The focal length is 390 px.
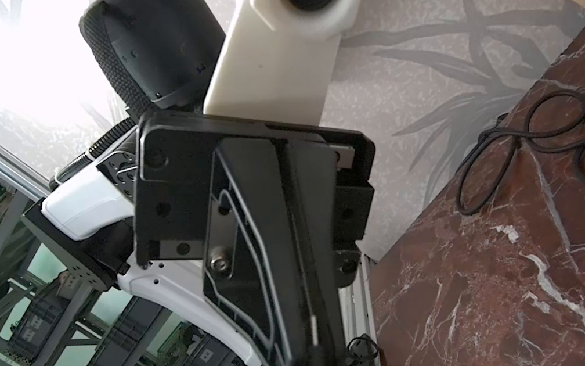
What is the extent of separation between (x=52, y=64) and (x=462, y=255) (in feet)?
2.556

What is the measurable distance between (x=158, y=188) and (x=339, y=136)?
0.258 ft

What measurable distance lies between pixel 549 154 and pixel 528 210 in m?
0.079

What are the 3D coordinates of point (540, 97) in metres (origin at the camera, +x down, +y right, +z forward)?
(-0.120, 0.373, 0.568)

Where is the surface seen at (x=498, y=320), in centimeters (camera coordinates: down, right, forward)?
(13.2, 21.2, 39.4)

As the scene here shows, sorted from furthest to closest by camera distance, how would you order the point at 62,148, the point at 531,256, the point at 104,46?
the point at 62,148 > the point at 531,256 > the point at 104,46

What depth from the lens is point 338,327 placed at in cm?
10.0

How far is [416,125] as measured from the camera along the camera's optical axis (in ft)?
2.339

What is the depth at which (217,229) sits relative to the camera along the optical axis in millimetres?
152

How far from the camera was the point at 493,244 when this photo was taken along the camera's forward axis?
1.543ft

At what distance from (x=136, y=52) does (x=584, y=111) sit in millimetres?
501

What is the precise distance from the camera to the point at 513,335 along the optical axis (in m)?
0.368

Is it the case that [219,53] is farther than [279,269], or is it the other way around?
[219,53]

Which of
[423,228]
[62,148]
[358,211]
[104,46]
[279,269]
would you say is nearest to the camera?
[279,269]

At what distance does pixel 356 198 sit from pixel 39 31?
2.610 ft

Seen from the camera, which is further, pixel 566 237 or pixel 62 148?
pixel 62 148

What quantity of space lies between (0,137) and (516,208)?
93.3cm

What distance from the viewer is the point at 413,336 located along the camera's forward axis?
1.661 ft

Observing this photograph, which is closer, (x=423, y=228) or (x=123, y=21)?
(x=123, y=21)

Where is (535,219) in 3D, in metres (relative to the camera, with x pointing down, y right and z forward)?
(0.039, 0.277, 0.432)

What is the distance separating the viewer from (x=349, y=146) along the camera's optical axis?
0.176m

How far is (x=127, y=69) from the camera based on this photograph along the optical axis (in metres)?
0.213

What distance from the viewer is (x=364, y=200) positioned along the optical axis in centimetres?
17.9
